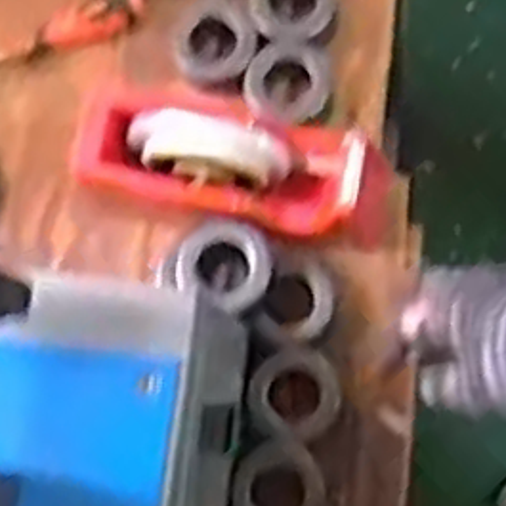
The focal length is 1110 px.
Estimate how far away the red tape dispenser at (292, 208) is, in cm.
74.4
